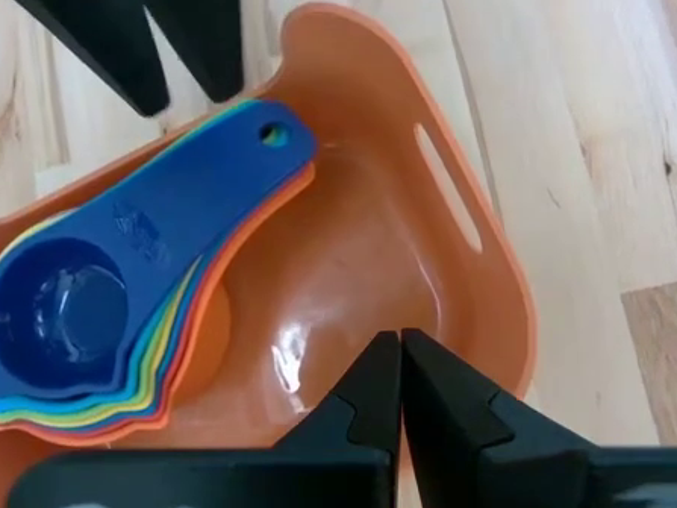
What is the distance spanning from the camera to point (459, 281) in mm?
220

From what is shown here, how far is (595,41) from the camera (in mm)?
228

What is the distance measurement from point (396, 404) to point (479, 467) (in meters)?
0.016

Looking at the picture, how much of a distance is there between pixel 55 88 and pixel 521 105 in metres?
0.246

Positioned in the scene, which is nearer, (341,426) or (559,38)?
(341,426)

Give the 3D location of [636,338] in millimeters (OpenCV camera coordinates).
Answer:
(128, 36, 205)

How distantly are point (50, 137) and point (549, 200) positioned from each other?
0.258 meters

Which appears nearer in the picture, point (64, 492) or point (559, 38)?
point (64, 492)

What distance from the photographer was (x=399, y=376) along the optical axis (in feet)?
0.264

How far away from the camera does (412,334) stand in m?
0.102

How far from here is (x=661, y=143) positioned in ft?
0.711

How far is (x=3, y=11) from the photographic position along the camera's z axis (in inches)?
11.42

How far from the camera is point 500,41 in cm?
23.4

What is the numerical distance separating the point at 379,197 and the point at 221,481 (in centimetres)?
20.9

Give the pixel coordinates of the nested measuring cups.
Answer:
(111, 316)

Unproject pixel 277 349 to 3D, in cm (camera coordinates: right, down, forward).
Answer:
(-2.8, 4.5, 23.2)

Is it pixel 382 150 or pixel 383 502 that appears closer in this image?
pixel 383 502

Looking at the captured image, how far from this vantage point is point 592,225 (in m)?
0.215
